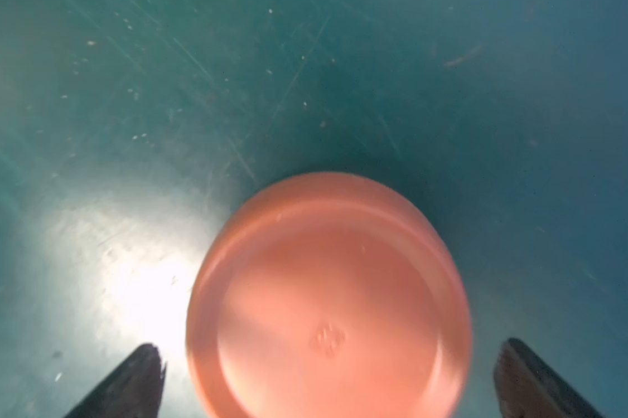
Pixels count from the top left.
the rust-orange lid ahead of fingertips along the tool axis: 1.0 centimetres
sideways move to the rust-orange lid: right 0.2 centimetres
